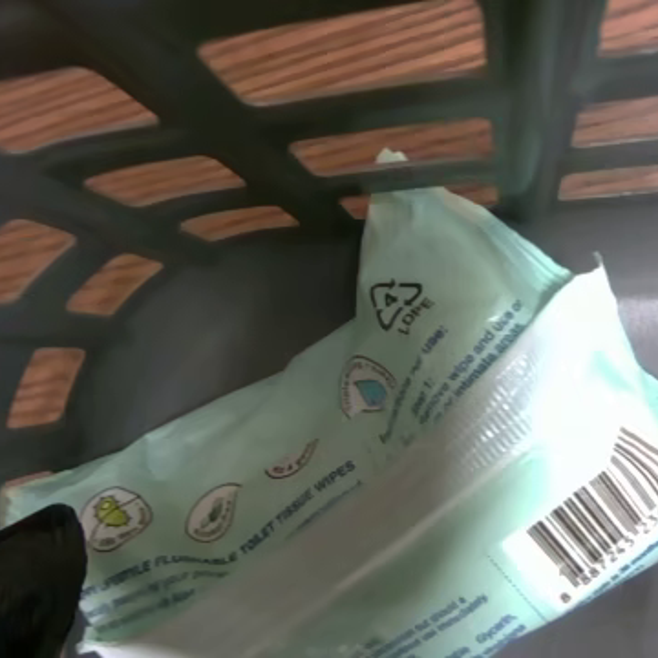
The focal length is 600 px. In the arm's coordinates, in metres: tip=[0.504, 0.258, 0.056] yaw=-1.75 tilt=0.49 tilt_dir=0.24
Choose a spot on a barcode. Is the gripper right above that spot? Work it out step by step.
Barcode: at (587, 532)
Spot straight below the gripper: (381, 540)
Gap right in the picture ≈ 0.031 m
Gap up in the picture ≈ 0.006 m
Picture right, in the arm's axes = (cos(yaw), sin(yaw)) = (cos(-1.75), sin(-1.75)) = (-0.178, -0.984)
Picture up, in the arm's axes = (-sin(yaw), cos(yaw)) = (0.984, -0.178)
Move = gap right · picture right + gap up · picture up = 0.031 · (-0.178, -0.984) + 0.006 · (0.984, -0.178) = (0.000, -0.032) m
Target = tip + move = (0.504, 0.258) + (0.000, -0.032) = (0.504, 0.226) m
Length of the move = √(0.000² + (-0.032)²) = 0.032 m
Lined up (within 0.02 m)? 0.032 ≥ 0.02, so no
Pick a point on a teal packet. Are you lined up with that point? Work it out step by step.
Teal packet: at (538, 466)
Spot straight below the gripper: (381, 540)
Gap right in the picture ≈ 0.024 m
Gap up in the picture ≈ 0.014 m
Picture right, in the arm's axes = (cos(yaw), sin(yaw)) = (cos(-1.75), sin(-1.75)) = (-0.178, -0.984)
Picture up, in the arm's axes = (-sin(yaw), cos(yaw)) = (0.984, -0.178)
Move = gap right · picture right + gap up · picture up = 0.024 · (-0.178, -0.984) + 0.014 · (0.984, -0.178) = (0.010, -0.026) m
Target = tip + move = (0.504, 0.258) + (0.010, -0.026) = (0.514, 0.232) m
Length of the move = √(0.010² + (-0.026)²) = 0.028 m
Lined up (within 0.02 m)? 0.028 ≥ 0.02, so no
